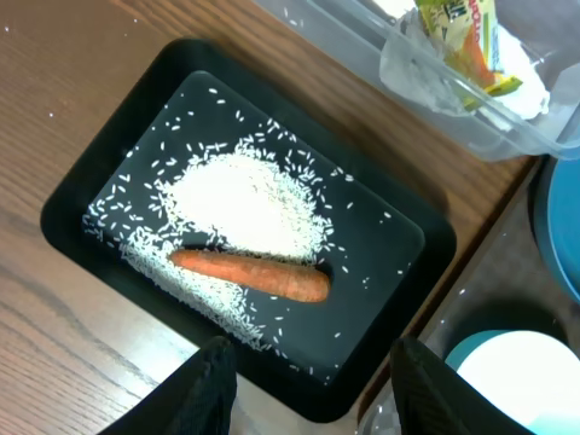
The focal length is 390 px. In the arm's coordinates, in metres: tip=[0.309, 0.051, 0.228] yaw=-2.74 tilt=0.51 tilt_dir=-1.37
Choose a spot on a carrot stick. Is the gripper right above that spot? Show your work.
Carrot stick: pixel (297, 283)
Where the gripper would land: (278, 271)
Offset right in the picture ~ 0.015 m
Offset up in the picture ~ -0.008 m
Picture right, in the arm's axes = (cos(yaw), sin(yaw)) = (cos(-2.74), sin(-2.74)) = (-0.920, -0.391)
Picture up, in the arm's axes = (-sin(yaw), cos(yaw)) = (0.391, -0.920)
Move = offset right * picture right + offset up * picture up = 0.015 * (-0.920, -0.391) + (-0.008) * (0.391, -0.920) = (-0.017, 0.001) m
Target = tip + move = (0.309, 0.051) + (-0.017, 0.001) = (0.292, 0.052) m
Distance to move = sqrt((-0.017)**2 + 0.001**2) = 0.017 m
Lined up (within 0.02 m)? 0.017 < 0.02, so yes
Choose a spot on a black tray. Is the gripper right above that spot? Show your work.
Black tray: pixel (370, 307)
Where the gripper would land: (278, 271)
Offset right in the picture ~ 0.080 m
Offset up in the picture ~ -0.033 m
Picture right, in the arm's axes = (cos(yaw), sin(yaw)) = (cos(-2.74), sin(-2.74)) = (-0.920, -0.391)
Picture up, in the arm's axes = (-sin(yaw), cos(yaw)) = (0.391, -0.920)
Move = offset right * picture right + offset up * picture up = 0.080 * (-0.920, -0.391) + (-0.033) * (0.391, -0.920) = (-0.087, -0.001) m
Target = tip + move = (0.309, 0.051) + (-0.087, -0.001) = (0.222, 0.050) m
Distance to move = sqrt((-0.087)**2 + (-0.001)**2) = 0.087 m
Lined up (within 0.02 m)? 0.087 >= 0.02, so no
